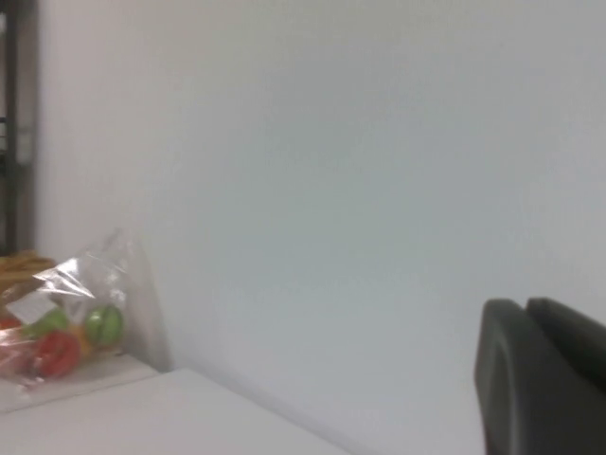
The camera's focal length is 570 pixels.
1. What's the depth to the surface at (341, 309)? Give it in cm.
64.0 centimetres
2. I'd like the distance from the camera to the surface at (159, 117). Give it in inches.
32.7 inches
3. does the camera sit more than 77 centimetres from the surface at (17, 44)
Yes
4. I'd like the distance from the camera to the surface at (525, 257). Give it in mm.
498 millimetres
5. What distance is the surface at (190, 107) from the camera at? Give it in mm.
781 millimetres
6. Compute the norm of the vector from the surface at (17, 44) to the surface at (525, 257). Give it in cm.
102.6 centimetres
